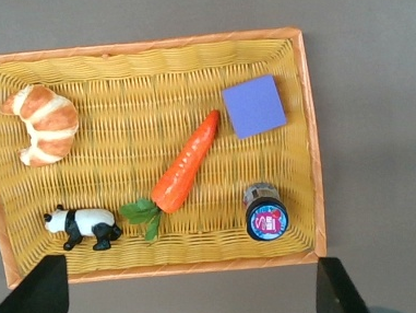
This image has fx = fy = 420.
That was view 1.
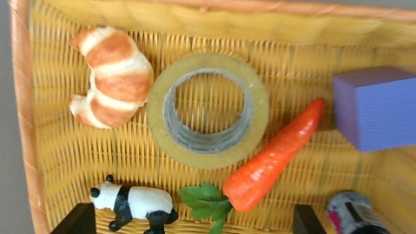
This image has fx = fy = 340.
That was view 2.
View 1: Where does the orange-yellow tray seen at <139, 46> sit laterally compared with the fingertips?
8.2 centimetres to the left.

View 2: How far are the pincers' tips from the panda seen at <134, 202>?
About 20.8 centimetres.

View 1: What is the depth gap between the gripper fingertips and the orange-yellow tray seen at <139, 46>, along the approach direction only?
About 33.5 centimetres.

